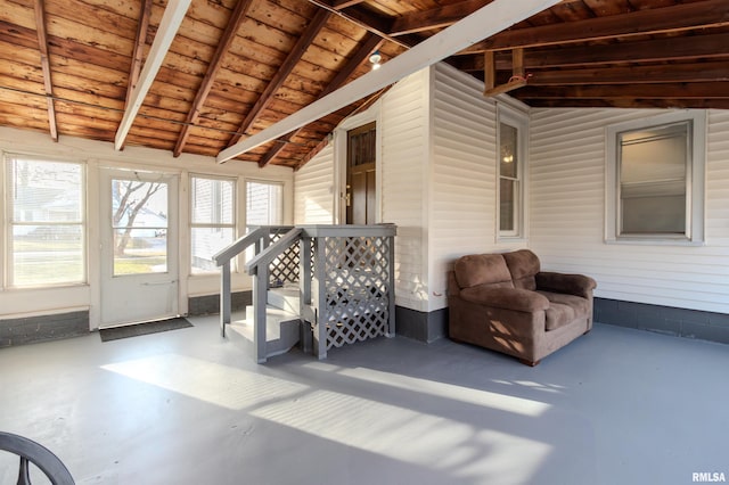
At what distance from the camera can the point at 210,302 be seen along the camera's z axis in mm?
5832

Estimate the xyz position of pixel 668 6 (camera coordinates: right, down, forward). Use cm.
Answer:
(226, -176, 253)

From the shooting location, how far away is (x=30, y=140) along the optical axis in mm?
4379

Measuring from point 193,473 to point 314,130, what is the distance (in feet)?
16.7

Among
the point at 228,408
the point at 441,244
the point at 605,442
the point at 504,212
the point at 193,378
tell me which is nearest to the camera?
the point at 605,442

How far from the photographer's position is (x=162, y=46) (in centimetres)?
261

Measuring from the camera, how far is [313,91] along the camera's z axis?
4.79 metres

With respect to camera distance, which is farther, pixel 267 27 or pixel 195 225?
pixel 195 225

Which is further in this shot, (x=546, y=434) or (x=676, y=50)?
(x=676, y=50)

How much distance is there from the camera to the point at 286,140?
5.82m

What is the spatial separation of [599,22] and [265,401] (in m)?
4.16

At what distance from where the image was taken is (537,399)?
281 cm

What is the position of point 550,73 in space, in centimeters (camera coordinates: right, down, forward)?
(217, -197, 396)

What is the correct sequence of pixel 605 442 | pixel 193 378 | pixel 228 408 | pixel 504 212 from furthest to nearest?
1. pixel 504 212
2. pixel 193 378
3. pixel 228 408
4. pixel 605 442

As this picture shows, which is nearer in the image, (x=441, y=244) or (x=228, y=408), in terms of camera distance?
(x=228, y=408)

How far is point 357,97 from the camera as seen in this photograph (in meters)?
3.35

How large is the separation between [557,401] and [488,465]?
3.62 ft

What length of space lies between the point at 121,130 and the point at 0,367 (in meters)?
2.97

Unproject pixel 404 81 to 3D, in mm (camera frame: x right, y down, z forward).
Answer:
(521, -2078, 4379)

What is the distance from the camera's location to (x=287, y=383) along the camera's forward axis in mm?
3127

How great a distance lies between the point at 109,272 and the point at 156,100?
2.58 meters

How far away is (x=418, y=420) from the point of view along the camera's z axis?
2498mm

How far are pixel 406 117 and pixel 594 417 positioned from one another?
3.66 meters
